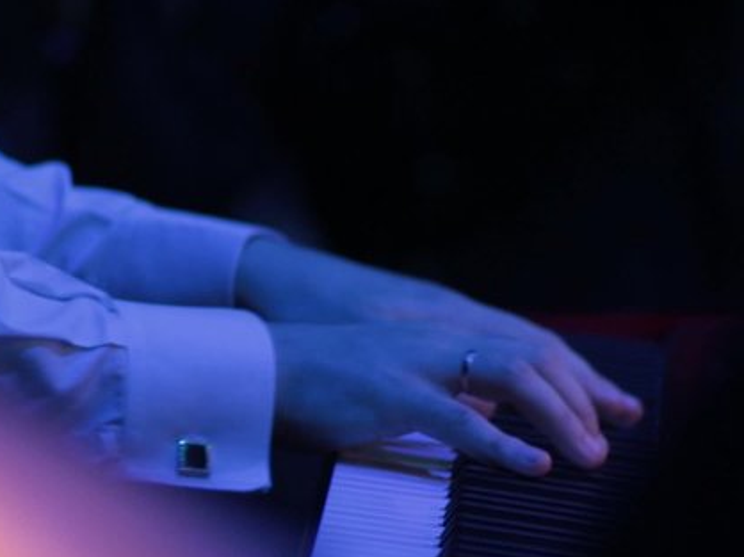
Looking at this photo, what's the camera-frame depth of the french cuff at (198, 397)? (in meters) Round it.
Approx. 1.04 meters.
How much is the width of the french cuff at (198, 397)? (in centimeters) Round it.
Approx. 8 centimeters.
